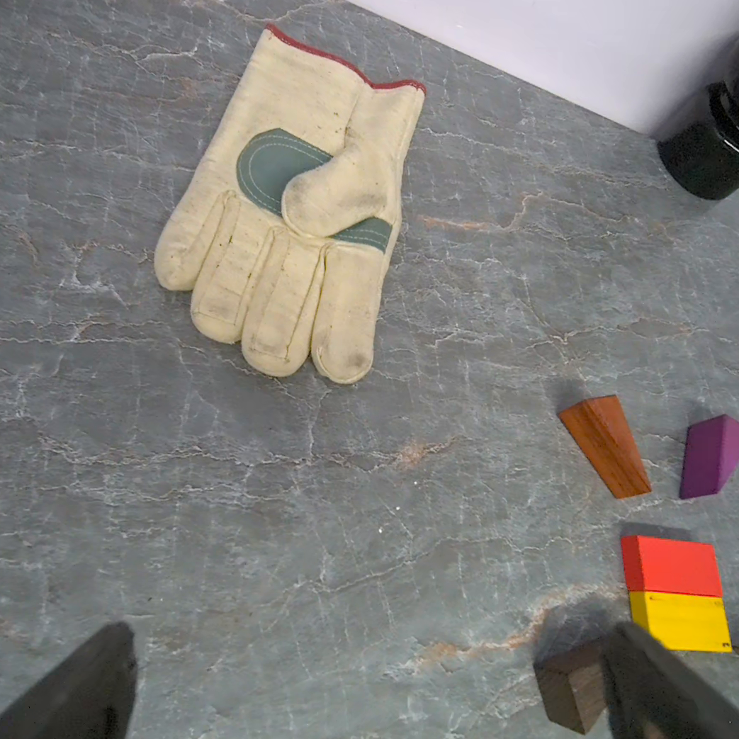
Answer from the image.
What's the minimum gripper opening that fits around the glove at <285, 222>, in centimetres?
roughly 13.3 centimetres
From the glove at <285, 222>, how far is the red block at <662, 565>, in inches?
roughly 12.2 inches
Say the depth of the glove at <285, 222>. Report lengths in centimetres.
roughly 30.8 centimetres
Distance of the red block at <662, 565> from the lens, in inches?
roughly 11.5 inches
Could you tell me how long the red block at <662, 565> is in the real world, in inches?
roughly 2.5 inches
